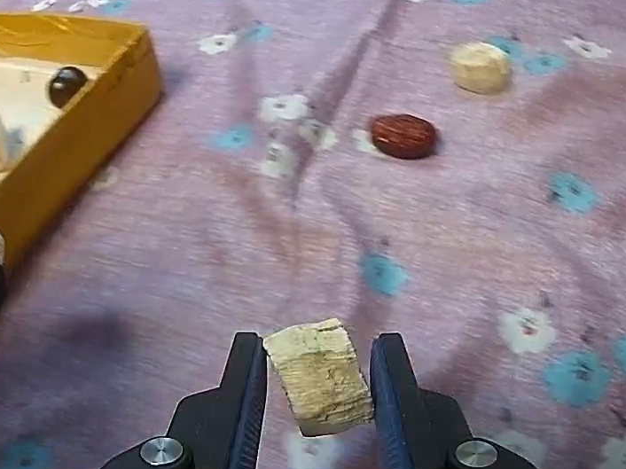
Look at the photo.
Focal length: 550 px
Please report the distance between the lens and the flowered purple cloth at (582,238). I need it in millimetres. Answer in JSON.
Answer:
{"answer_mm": 192}
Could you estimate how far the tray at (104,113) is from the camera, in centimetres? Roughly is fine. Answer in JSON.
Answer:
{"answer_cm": 25}
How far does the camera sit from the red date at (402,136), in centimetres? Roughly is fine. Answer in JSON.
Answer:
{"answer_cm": 23}
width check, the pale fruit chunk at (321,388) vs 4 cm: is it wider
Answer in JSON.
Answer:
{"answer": false}
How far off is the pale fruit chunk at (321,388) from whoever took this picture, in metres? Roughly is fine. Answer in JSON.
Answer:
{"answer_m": 0.11}
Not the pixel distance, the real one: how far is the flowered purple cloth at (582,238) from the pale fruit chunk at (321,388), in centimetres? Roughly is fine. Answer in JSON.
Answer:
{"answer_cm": 14}
